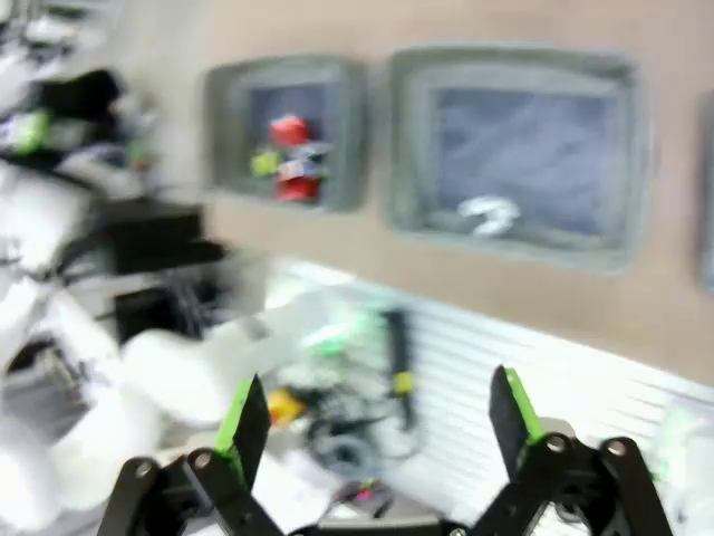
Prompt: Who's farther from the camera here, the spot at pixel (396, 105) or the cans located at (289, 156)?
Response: The cans located at (289, 156).

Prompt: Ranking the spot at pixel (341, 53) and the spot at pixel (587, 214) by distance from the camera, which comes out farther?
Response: The spot at pixel (341, 53) sits farther back.

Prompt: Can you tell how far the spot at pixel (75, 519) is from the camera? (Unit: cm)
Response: Estimated at 231.5 centimetres.

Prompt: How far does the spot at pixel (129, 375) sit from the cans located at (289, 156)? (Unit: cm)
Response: About 41.8 centimetres, straight-line.

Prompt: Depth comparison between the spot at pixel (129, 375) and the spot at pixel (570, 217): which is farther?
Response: Probably the spot at pixel (129, 375).

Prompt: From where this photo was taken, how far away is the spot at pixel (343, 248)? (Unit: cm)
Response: Somewhere near 62.2 centimetres.

